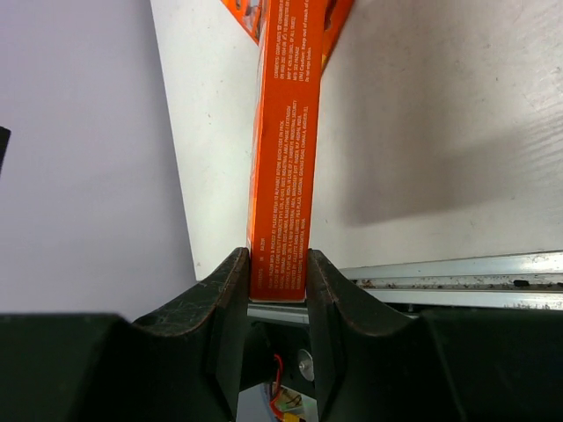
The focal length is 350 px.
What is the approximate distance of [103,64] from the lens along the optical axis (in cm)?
65.8

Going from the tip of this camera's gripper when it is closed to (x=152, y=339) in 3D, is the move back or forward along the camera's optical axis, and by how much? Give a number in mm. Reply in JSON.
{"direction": "back", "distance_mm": 116}

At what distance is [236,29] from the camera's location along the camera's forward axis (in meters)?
0.40

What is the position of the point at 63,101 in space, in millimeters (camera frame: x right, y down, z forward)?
(-385, -193, 611)

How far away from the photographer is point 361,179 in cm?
25.8

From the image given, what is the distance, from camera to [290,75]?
14.4 centimetres

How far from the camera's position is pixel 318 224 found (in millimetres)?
308

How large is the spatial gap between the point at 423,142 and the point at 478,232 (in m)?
0.06

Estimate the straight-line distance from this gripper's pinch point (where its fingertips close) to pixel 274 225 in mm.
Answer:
13

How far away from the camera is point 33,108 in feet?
1.92

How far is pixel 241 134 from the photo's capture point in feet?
1.36

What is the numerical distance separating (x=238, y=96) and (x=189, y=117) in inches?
7.28

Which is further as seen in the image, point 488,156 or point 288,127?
point 488,156

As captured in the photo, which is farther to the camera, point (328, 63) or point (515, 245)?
point (328, 63)

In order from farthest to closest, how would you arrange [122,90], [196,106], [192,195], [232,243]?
[122,90] → [192,195] → [196,106] → [232,243]

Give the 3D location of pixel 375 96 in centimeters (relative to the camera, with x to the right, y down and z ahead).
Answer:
(6.6, -7.8, 23.8)

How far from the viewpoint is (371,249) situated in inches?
10.13

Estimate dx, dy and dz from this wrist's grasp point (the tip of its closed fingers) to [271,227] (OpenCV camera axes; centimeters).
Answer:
(-0.1, -1.1, -0.4)

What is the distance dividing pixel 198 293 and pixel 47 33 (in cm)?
74.2

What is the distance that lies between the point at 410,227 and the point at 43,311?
0.57m

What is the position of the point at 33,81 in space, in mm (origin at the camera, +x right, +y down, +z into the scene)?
(-426, -223, 593)

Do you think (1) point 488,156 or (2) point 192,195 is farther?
(2) point 192,195

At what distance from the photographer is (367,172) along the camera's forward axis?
0.827 feet

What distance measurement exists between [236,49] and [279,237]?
1.072 ft

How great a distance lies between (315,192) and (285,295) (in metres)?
0.17

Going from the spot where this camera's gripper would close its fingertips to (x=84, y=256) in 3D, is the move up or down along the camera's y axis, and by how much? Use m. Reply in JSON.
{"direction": "down", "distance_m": 0.060}

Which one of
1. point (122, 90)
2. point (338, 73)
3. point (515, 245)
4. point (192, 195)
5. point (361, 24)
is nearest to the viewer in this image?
point (515, 245)
